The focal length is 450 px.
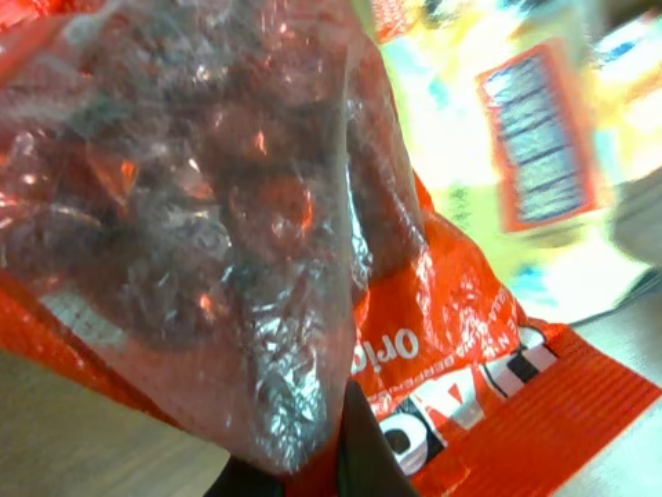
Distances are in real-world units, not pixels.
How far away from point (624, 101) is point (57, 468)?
0.362 m

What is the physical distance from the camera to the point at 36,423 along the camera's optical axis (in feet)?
0.759

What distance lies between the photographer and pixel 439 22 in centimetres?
21.8

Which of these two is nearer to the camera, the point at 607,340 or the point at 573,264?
the point at 573,264

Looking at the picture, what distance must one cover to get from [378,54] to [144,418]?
224 mm

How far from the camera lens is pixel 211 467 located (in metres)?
0.244

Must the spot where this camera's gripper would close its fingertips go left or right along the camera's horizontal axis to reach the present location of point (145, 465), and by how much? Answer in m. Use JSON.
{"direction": "left", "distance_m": 0.097}

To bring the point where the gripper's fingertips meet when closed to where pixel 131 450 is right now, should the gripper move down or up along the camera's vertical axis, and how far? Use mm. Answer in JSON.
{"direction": "down", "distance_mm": 76}

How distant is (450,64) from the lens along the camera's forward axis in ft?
0.727

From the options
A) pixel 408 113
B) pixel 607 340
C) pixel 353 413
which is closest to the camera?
pixel 353 413

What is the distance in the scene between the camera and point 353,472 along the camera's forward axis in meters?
0.062

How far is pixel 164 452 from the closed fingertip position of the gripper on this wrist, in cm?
18.6

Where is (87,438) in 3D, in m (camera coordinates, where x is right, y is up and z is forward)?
(-0.131, -0.102, 0.235)

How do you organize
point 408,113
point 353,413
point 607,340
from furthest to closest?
1. point 607,340
2. point 408,113
3. point 353,413

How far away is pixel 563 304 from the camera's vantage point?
236 mm

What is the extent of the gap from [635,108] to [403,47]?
0.133 m

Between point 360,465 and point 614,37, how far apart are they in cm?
27.2

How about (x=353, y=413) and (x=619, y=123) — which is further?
(x=619, y=123)

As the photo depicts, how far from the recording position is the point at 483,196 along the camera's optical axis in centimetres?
22.9

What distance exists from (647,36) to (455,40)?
113mm

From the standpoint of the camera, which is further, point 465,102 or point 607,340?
point 607,340

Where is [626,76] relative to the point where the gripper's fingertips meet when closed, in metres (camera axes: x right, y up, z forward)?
(0.162, 0.126, 0.147)

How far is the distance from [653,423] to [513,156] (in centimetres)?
19.4

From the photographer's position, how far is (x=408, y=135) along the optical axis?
0.734 feet

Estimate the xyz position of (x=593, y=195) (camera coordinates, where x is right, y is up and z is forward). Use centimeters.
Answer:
(13.4, 2.7, 23.1)

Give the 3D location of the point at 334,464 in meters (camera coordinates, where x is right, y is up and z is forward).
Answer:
(0.000, -0.031, 0.065)

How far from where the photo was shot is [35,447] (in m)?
0.231
